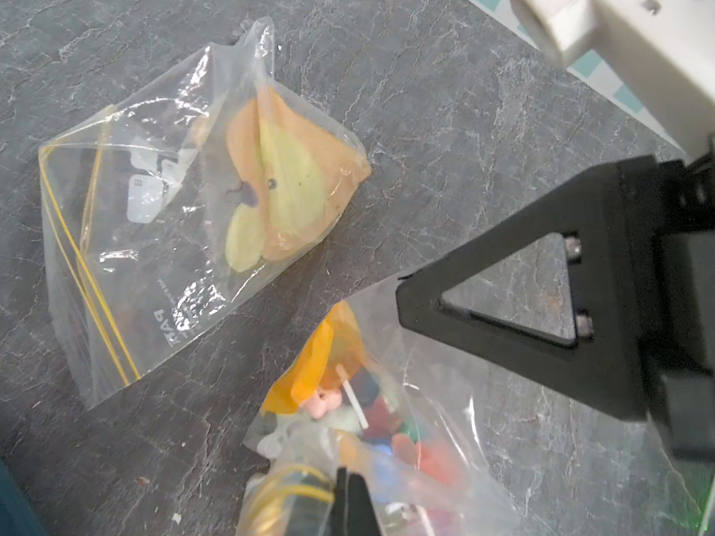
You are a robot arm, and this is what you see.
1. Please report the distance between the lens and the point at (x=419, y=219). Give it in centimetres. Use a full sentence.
The depth of the point at (x=419, y=219) is 33.4 cm.
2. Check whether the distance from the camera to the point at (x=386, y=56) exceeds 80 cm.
No.
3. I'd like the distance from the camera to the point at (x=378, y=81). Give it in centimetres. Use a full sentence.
The depth of the point at (x=378, y=81) is 38.2 cm.
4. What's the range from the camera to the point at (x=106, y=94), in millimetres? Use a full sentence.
Seen from the camera, the point at (x=106, y=94) lies at a depth of 314 mm.
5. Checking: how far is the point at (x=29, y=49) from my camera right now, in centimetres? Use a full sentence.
From the lens, the point at (x=29, y=49) is about 31.4 cm away.
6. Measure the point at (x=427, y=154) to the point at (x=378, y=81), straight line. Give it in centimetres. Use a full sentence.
As the crow flies, the point at (x=427, y=154) to the point at (x=378, y=81) is 7.7 cm.
